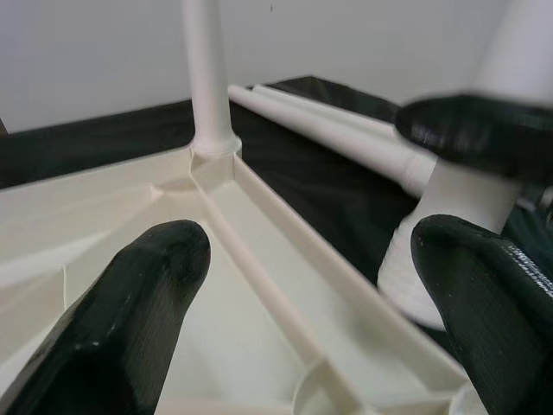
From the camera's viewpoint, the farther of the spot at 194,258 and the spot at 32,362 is the spot at 194,258.
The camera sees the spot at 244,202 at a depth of 33 cm.
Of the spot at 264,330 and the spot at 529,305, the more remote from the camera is the spot at 264,330.
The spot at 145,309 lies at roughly 6 cm from the camera.
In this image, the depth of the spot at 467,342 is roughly 8 cm.
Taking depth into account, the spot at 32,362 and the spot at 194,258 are 4 cm apart.
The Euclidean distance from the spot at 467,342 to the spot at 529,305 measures 2 cm.
